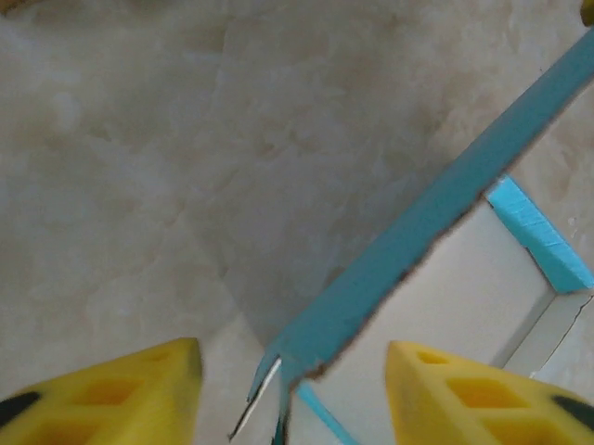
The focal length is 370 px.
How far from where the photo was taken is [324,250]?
24.3 centimetres

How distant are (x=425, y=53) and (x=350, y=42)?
0.06m

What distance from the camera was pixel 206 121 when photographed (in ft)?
0.78

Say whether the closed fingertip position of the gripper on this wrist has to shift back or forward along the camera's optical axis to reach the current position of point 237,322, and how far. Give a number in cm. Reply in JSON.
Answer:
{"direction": "forward", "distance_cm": 12.9}

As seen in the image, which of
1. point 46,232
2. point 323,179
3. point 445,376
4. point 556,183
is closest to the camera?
point 445,376

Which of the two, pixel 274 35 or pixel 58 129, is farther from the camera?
pixel 274 35

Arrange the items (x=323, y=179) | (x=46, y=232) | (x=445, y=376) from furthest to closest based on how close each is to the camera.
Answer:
(x=323, y=179), (x=46, y=232), (x=445, y=376)

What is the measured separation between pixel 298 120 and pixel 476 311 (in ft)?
0.61

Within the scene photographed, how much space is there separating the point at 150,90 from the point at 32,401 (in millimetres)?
213

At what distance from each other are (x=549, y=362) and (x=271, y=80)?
291 mm

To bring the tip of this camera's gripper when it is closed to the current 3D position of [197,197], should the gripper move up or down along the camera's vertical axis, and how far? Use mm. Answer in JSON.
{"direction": "up", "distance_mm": 52}

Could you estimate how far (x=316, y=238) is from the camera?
24.3 centimetres

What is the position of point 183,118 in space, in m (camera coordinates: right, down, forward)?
(-0.069, -0.069, 0.235)

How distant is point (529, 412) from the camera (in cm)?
5.9

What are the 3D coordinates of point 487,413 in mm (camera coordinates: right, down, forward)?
(32, 31, 59)

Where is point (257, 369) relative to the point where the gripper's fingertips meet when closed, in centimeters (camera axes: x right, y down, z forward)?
(-2.1, 5.3, 12.7)

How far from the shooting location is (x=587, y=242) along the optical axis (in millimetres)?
295

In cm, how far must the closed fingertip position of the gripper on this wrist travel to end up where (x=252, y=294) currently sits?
13.6

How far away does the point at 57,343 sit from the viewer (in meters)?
0.20

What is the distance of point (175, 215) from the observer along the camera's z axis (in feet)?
0.74

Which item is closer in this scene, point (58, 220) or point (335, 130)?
point (58, 220)

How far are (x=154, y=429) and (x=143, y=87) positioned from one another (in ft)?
0.72

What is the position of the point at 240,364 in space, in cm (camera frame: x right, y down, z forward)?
(-3.0, 8.4, 21.9)

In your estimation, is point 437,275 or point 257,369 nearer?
point 257,369

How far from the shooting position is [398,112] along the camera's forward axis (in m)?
0.27

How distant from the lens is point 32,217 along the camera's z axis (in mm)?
206

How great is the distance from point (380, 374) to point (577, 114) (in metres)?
0.28
